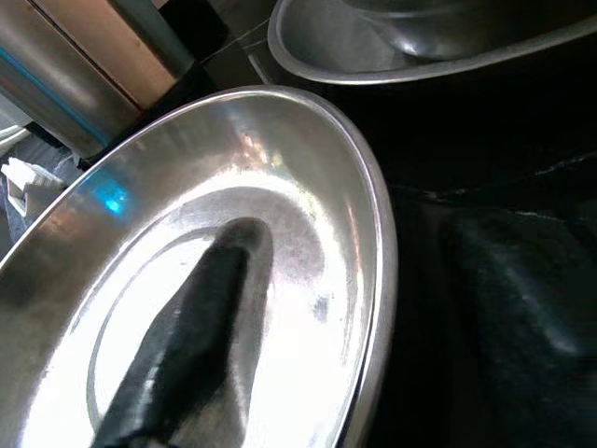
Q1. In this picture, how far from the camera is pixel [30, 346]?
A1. Relative to the camera, pixel [30, 346] sits at a depth of 17.2 centimeters.

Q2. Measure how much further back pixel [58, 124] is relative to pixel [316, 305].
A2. Taking pixel [316, 305] as the reference, pixel [58, 124] is farther away by 12.2 centimeters.

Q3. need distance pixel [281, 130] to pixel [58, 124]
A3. Taking depth into account, pixel [281, 130] and pixel [58, 124] are 18.5 centimeters apart.

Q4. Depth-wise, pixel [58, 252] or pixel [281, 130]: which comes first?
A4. Looking at pixel [58, 252] and pixel [281, 130], what sits nearer the lens is pixel [281, 130].

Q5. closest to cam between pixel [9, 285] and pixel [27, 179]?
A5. In the depth comparison of pixel [9, 285] and pixel [27, 179], the closer one is pixel [9, 285].

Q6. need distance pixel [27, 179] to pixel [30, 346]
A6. Straight-line distance, pixel [27, 179] to pixel [30, 346]: 13.5 centimeters.

